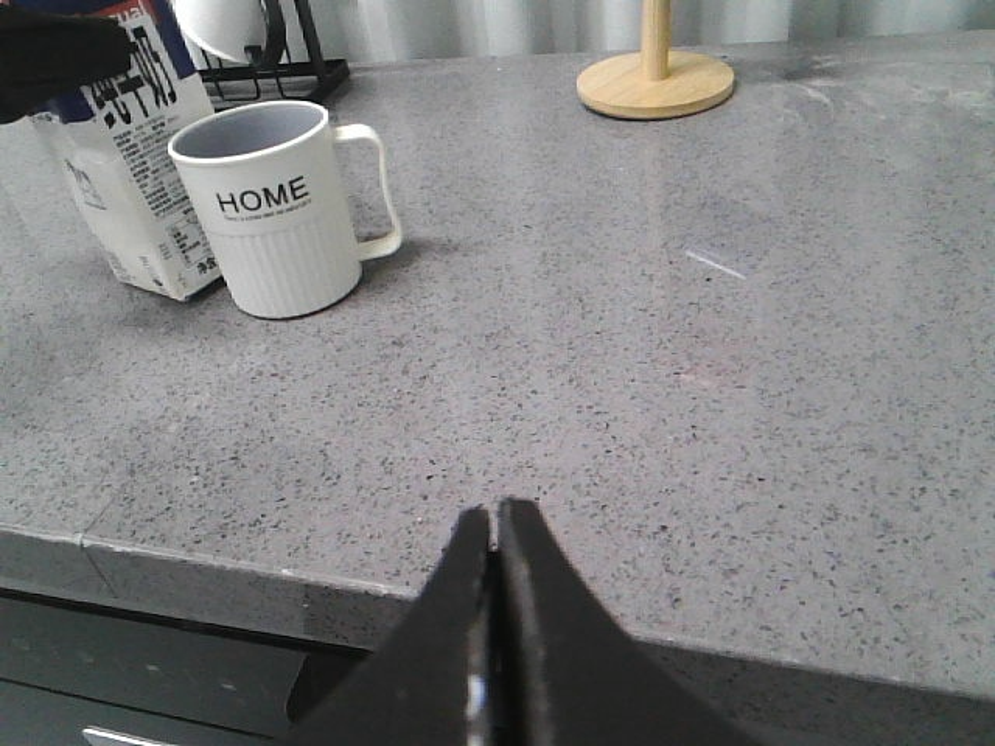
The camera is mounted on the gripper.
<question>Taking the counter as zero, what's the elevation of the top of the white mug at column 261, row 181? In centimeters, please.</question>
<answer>Around 9.6 centimeters</answer>
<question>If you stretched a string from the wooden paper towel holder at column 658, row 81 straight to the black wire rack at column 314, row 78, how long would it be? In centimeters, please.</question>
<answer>Around 35.4 centimeters</answer>
